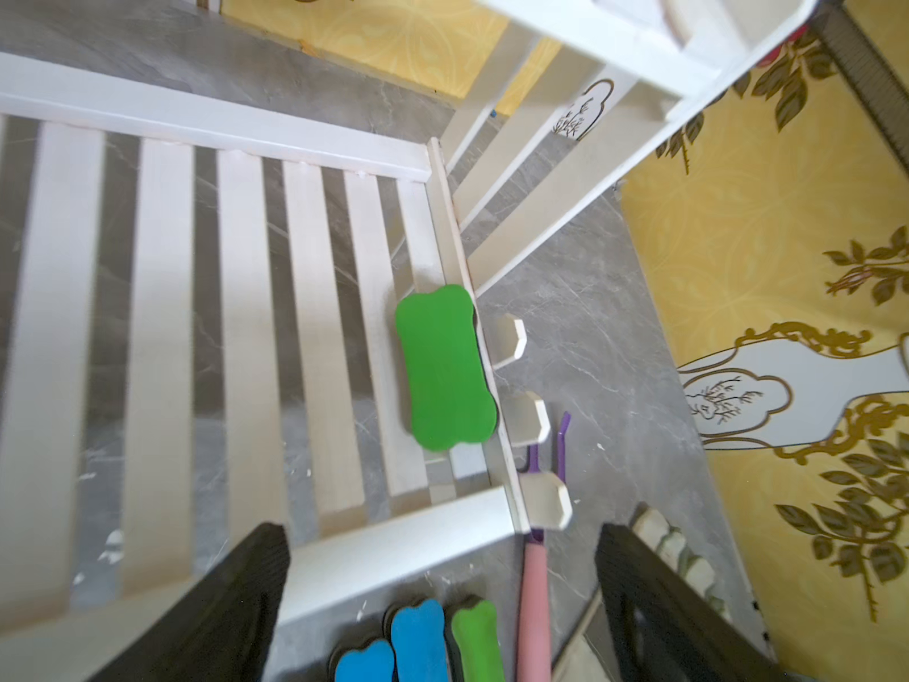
Q: Fingertips to the green eraser at column 454, row 410: how far in cm? A rough figure will do. Digits only.
A: 8
Q: Could you tell me how far to the left or right the pink handle at column 533, row 626 is from the fingers in cm? A rough figure will do.
A: 8 right
Q: What's the approach distance from the fingertips to the pink handle at column 533, row 626 in cm? A rough figure will do. Digits only.
A: 10
Q: Up or down in my own frame, to aim at the pink handle at column 533, row 626?
A: down
